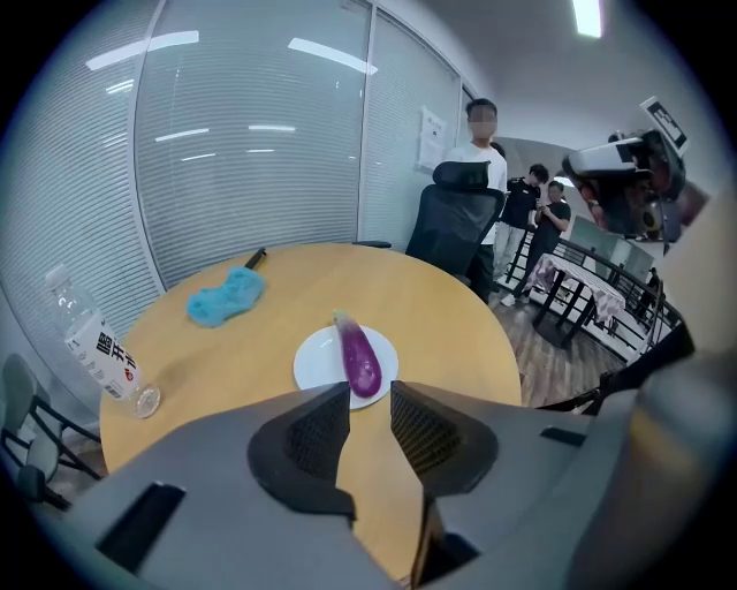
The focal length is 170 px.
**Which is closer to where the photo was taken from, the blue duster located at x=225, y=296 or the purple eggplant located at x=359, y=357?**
purple eggplant

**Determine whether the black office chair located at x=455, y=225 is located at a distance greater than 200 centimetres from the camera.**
No.

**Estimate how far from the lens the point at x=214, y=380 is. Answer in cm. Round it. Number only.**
19

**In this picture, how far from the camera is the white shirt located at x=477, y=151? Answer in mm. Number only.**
807

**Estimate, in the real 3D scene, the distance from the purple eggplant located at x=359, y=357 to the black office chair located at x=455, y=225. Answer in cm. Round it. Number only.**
87

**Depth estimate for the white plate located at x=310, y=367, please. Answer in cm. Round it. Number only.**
23

